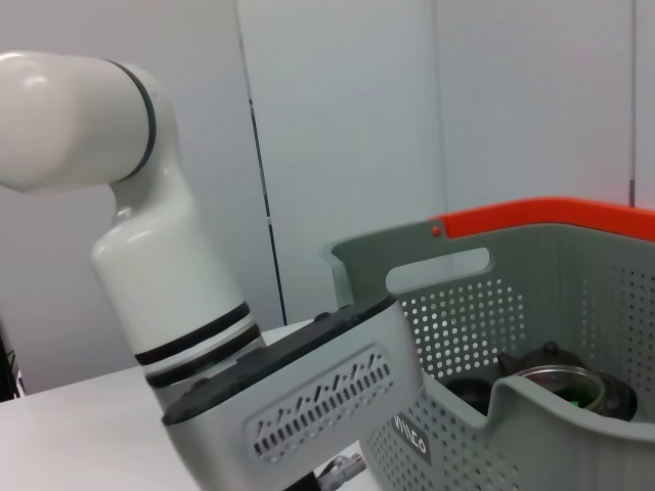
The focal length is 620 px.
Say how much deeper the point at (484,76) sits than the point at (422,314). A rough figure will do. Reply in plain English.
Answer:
Roughly 0.18 metres.
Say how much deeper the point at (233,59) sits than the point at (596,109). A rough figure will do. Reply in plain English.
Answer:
Roughly 0.26 metres.
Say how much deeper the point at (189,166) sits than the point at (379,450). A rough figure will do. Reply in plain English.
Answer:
Roughly 0.40 metres.
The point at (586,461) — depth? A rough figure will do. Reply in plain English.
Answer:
About 0.25 metres.
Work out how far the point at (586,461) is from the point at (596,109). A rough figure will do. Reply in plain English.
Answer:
It comes to 0.45 metres.
